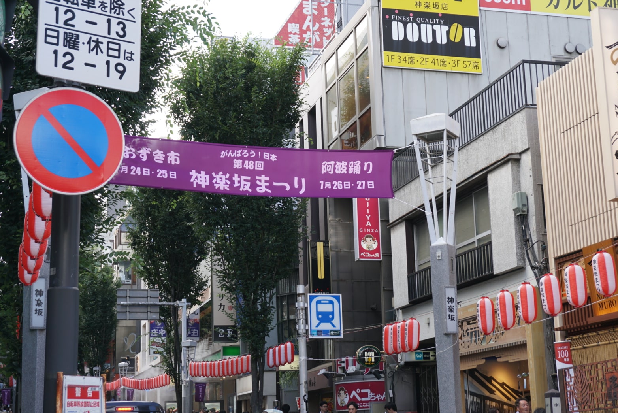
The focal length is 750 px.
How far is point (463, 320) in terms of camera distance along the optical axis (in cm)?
2074

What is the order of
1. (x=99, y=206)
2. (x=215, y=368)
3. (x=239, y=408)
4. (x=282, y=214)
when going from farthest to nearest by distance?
(x=239, y=408) → (x=215, y=368) → (x=282, y=214) → (x=99, y=206)

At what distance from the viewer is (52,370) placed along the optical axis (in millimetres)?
4540

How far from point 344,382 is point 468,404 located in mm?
6149

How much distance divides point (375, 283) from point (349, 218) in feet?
9.35

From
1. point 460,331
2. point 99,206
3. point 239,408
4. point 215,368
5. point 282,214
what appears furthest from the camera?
point 239,408

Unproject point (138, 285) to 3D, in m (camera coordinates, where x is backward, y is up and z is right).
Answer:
(-76.92, -8.21, -17.66)

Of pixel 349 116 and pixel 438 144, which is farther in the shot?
pixel 349 116

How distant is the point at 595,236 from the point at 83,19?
13.1m

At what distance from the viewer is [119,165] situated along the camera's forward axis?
4794 millimetres

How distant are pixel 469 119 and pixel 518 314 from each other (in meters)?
6.77

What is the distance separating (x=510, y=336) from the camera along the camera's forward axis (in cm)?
1857

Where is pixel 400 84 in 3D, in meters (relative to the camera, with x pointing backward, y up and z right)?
(-27.35, 4.46, 3.37)

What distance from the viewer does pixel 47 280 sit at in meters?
15.2

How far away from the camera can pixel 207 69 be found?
26.1 meters

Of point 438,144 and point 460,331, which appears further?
point 460,331

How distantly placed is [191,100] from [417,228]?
9066 millimetres

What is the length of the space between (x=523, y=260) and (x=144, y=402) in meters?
9.45

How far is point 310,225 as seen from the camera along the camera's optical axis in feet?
111

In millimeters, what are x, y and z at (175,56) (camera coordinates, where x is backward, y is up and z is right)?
(-14928, 3000, -2680)

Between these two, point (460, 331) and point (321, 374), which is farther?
point (321, 374)

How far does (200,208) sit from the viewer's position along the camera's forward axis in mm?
25847

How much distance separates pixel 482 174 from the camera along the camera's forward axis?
19876 millimetres
